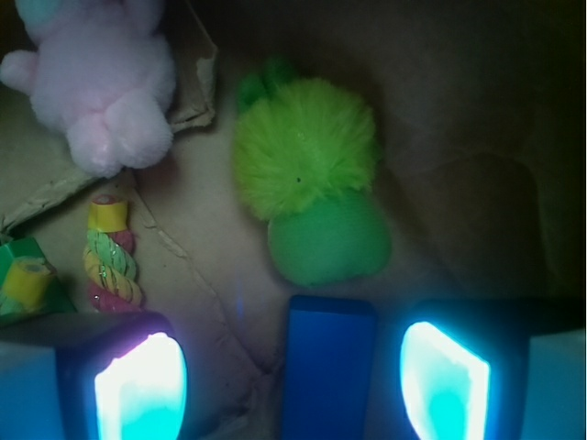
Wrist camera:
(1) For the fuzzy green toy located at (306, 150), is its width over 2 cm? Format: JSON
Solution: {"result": true}
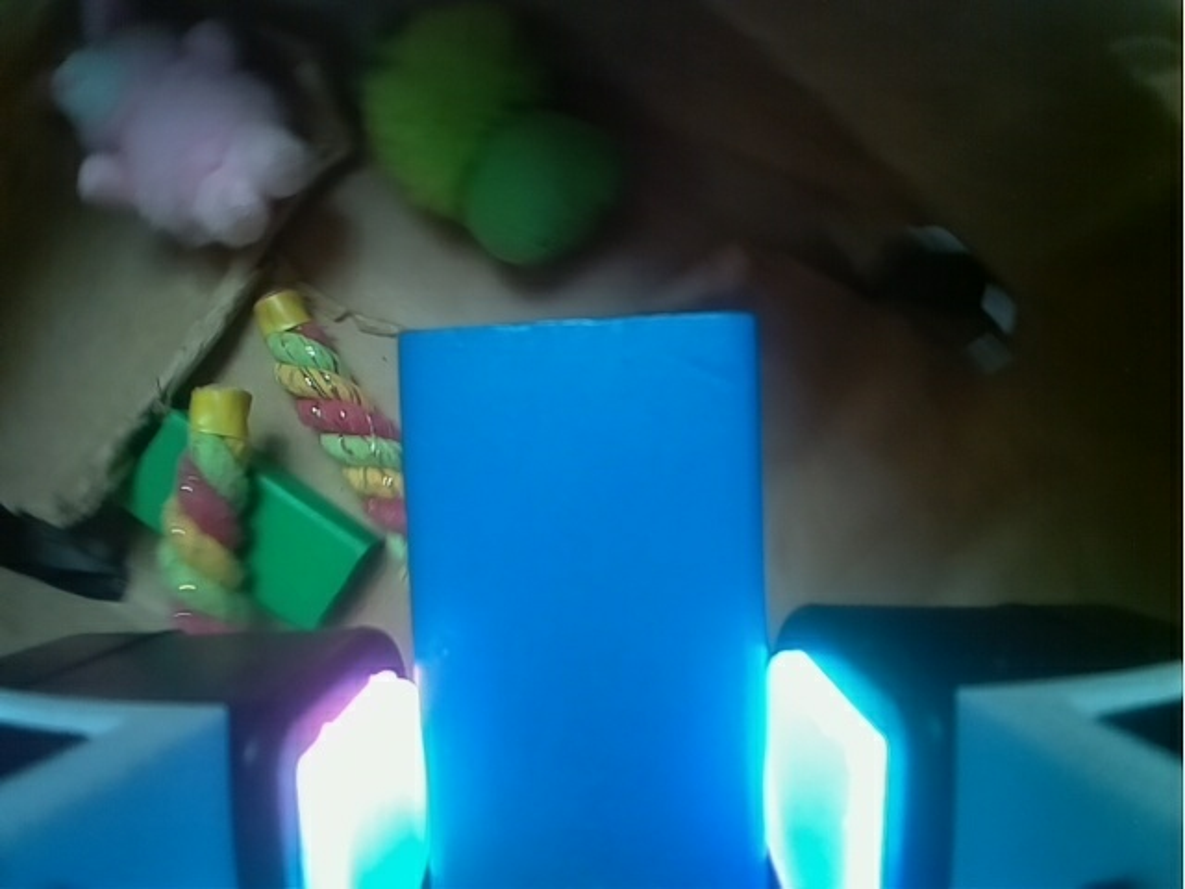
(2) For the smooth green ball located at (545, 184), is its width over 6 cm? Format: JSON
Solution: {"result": false}
